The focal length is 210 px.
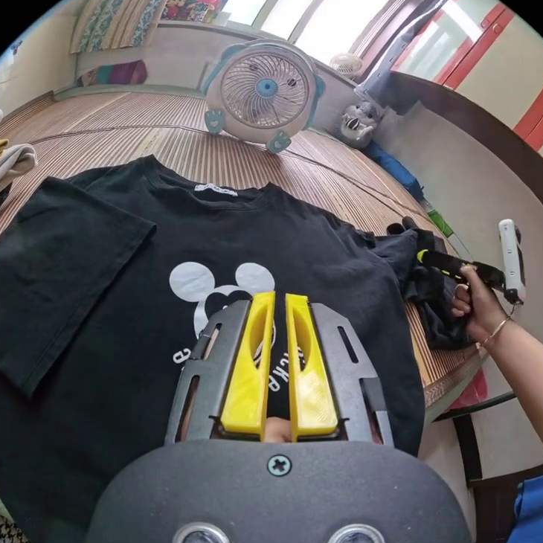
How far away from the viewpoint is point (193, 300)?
0.681 ft

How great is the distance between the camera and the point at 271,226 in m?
0.32

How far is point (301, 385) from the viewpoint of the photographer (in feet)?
0.22

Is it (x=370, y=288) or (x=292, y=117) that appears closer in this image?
(x=370, y=288)

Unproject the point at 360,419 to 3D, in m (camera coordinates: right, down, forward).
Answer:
(0.030, 0.048, 0.054)

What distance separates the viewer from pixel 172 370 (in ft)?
0.52

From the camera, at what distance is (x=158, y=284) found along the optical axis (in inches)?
7.89

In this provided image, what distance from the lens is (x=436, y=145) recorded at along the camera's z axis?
111.8 cm

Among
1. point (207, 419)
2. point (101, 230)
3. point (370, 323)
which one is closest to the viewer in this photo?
point (207, 419)

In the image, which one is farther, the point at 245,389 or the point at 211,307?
the point at 211,307

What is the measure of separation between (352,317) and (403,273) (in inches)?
6.75

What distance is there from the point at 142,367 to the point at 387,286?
0.35m

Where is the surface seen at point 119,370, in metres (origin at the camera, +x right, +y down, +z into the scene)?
(-0.132, 0.077, 0.137)

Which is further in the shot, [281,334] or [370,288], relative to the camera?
[370,288]

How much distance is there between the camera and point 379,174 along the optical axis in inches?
42.67

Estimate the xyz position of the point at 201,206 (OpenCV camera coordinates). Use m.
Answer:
(-0.098, -0.094, 0.285)

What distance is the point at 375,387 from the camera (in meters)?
0.07

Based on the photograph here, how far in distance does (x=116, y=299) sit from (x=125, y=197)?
152mm

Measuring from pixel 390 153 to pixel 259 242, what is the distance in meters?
1.85

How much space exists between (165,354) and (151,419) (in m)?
0.06

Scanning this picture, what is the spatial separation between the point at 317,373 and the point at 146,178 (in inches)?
13.31

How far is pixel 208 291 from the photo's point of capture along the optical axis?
8.69 inches

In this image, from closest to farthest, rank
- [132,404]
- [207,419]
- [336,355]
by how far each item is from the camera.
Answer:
[207,419] < [336,355] < [132,404]
